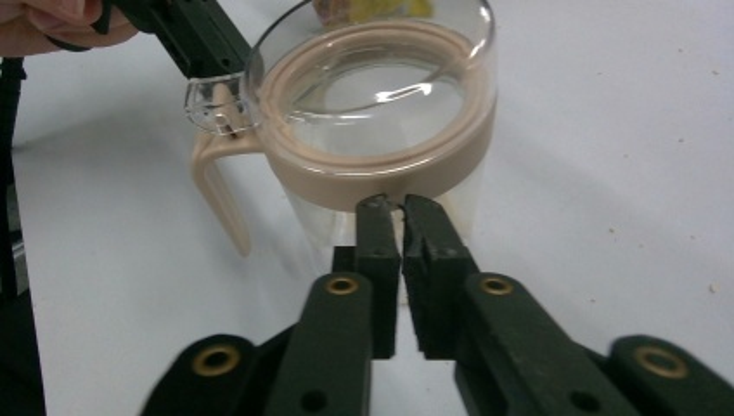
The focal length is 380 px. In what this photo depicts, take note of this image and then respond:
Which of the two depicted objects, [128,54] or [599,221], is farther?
[128,54]

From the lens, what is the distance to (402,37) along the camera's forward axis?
0.405 ft

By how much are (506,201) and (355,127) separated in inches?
5.01

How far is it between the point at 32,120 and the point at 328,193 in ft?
1.103

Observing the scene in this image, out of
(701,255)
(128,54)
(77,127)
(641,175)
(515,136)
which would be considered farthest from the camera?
(128,54)

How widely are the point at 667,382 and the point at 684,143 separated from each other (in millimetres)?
213

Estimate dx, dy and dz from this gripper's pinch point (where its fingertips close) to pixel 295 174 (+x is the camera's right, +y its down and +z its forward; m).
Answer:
(-0.029, -0.016, -0.006)

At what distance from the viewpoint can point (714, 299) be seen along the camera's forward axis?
0.156 metres

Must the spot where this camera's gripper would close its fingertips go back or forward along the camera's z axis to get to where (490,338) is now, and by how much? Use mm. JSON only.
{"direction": "back", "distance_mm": 53}

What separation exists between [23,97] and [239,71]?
0.306 m

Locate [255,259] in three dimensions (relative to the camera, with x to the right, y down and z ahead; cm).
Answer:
(-5.9, 2.7, 20.0)

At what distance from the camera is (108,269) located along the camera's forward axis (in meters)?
0.210

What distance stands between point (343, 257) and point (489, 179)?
0.147 metres

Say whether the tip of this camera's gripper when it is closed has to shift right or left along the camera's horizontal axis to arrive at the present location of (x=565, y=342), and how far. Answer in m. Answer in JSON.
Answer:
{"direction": "right", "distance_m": 0.021}

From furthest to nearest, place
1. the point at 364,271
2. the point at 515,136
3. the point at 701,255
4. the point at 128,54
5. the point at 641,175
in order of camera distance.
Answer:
the point at 128,54, the point at 515,136, the point at 641,175, the point at 701,255, the point at 364,271

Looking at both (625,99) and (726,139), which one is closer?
(726,139)

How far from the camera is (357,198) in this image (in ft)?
0.343

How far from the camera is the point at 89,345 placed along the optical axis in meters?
0.184

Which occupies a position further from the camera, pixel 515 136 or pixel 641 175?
pixel 515 136

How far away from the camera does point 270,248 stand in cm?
20.2

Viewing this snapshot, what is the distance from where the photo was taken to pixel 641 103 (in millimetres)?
227

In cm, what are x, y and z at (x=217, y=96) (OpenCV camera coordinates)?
(-5.6, -4.2, 14.1)

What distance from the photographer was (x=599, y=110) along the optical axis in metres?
0.228

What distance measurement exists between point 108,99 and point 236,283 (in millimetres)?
227

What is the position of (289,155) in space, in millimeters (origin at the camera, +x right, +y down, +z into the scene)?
(-21, -15, 104)

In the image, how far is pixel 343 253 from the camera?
0.281 feet

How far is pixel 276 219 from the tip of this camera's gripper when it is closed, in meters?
0.118
